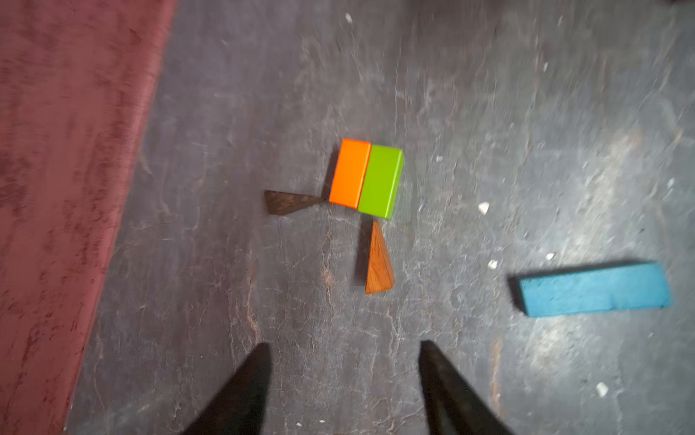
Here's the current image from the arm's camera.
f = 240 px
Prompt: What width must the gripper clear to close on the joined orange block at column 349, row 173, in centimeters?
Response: The estimated width of the joined orange block at column 349, row 173 is 3.0 centimeters.

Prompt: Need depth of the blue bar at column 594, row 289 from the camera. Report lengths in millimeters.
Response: The distance between the lens and the blue bar at column 594, row 289 is 186 millimeters.

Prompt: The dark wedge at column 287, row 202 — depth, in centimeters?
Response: In camera coordinates, the dark wedge at column 287, row 202 has a depth of 25.5 centimeters.

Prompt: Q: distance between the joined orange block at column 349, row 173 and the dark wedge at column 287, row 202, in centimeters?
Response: The actual distance between the joined orange block at column 349, row 173 and the dark wedge at column 287, row 202 is close to 7.2 centimeters.

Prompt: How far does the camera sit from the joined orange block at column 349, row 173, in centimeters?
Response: The joined orange block at column 349, row 173 has a depth from the camera of 23.5 centimeters.

